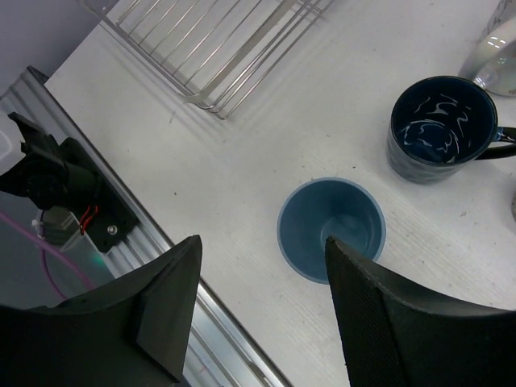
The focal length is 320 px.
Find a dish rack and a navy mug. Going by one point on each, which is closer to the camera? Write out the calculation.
Dish rack: at (215, 48), depth ~ 47.6 cm
Navy mug: at (445, 126), depth ~ 34.8 cm
Compare the depths: 34.8 < 47.6
Answer: navy mug
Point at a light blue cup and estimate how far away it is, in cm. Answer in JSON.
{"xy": [328, 205], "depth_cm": 30.4}
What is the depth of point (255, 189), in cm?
41.3
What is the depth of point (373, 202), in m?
0.230
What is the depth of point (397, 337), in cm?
6.8
